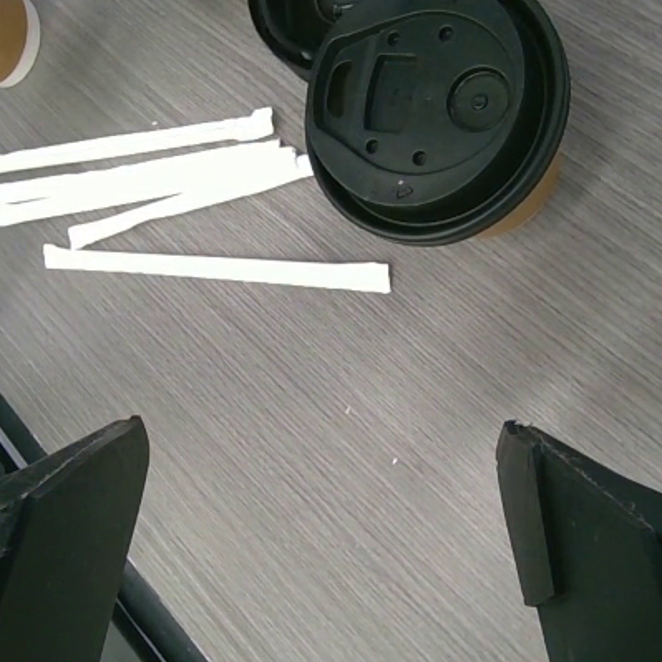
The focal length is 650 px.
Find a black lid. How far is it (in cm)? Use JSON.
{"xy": [440, 105], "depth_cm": 19.9}
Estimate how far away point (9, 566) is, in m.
0.09
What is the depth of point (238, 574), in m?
0.36
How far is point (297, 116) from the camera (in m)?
0.34
